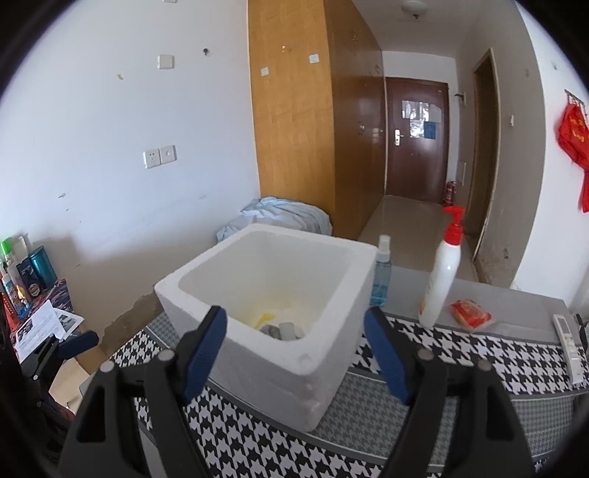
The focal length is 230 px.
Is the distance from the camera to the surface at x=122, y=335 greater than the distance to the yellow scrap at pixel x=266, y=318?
yes
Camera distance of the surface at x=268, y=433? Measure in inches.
I'd say 7.8 inches.
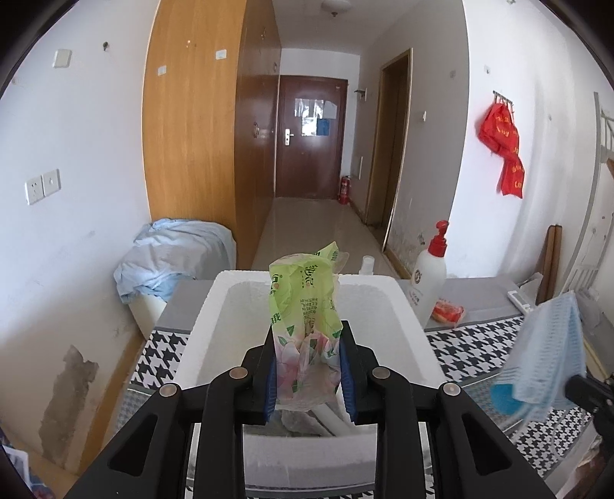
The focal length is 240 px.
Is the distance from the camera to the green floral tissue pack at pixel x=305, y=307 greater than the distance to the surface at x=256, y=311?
no
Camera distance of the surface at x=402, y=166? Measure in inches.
I'd say 71.0 inches.
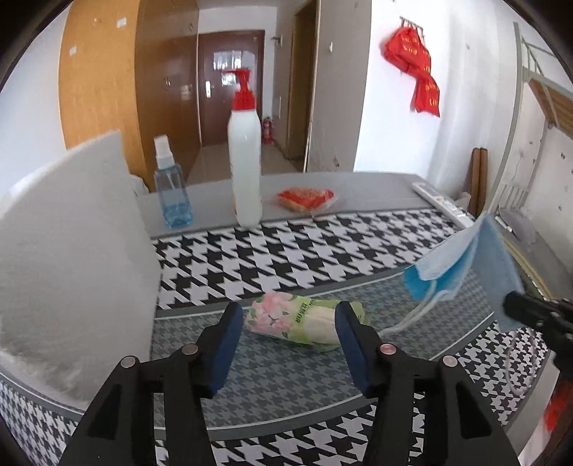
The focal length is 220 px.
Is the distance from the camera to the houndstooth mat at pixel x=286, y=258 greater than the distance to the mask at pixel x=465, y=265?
yes
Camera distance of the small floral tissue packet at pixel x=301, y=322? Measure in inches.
I'd say 5.7 inches.
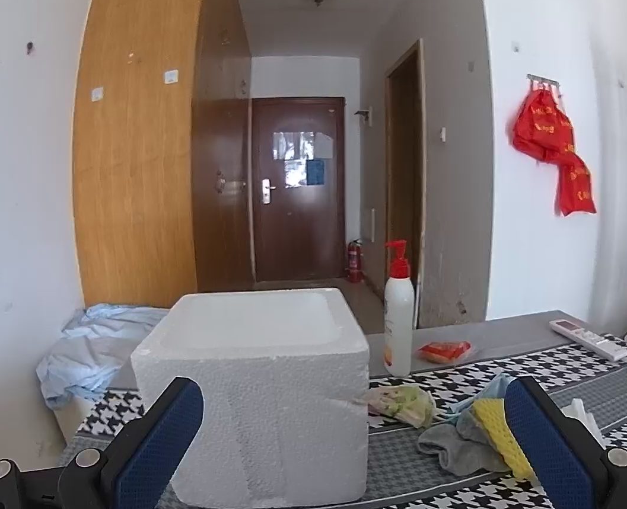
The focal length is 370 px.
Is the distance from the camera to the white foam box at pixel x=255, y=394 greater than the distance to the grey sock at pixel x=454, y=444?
no
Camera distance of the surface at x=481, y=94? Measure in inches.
I'd say 56.4 inches.
